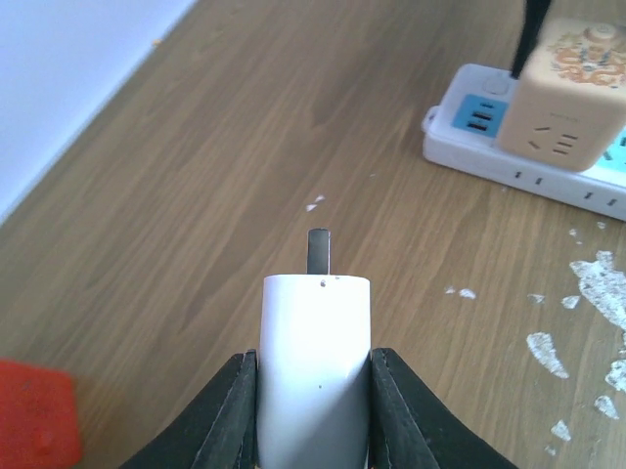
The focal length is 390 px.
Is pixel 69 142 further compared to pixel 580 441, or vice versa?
pixel 69 142

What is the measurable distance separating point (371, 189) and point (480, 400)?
0.511ft

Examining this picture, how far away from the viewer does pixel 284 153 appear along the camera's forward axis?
12.54 inches

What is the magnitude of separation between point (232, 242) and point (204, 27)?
0.283m

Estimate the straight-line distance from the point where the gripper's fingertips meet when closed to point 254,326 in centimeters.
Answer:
16.5

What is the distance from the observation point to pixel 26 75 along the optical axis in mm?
345

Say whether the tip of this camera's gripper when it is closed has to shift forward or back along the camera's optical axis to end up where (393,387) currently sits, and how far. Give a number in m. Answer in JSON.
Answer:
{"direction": "back", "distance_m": 0.022}

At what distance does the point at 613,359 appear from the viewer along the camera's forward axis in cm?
20.7

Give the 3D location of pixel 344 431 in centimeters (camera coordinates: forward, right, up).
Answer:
(8.0, 0.7, -4.0)

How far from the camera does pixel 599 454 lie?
19.0 centimetres

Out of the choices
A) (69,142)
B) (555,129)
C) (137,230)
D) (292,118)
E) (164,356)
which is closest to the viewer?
(555,129)

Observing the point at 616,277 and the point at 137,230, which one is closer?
the point at 616,277

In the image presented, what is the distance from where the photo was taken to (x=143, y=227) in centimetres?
31.0

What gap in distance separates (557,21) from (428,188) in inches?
4.70

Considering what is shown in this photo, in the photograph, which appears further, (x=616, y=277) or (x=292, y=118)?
(x=292, y=118)

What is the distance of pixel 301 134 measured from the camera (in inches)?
12.78

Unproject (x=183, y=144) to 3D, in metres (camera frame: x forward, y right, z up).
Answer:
(0.346, -0.116, 0.085)

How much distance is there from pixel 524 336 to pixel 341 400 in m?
0.184

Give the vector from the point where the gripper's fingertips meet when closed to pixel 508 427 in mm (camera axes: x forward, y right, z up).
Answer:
(107, 104, -66)

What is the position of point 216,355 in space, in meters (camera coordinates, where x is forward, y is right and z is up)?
(0.249, -0.062, -0.076)

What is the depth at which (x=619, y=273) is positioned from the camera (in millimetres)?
227

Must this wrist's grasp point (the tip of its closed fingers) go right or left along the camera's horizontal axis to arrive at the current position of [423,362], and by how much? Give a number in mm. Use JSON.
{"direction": "right", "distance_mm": 65}

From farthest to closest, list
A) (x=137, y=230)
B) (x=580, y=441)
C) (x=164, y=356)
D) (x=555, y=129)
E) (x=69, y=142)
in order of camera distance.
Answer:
(x=69, y=142)
(x=137, y=230)
(x=164, y=356)
(x=555, y=129)
(x=580, y=441)

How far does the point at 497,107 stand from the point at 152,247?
10.75 inches

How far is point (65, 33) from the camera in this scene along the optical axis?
0.363m

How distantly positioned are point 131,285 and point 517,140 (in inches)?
11.14

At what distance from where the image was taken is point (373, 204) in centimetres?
28.0
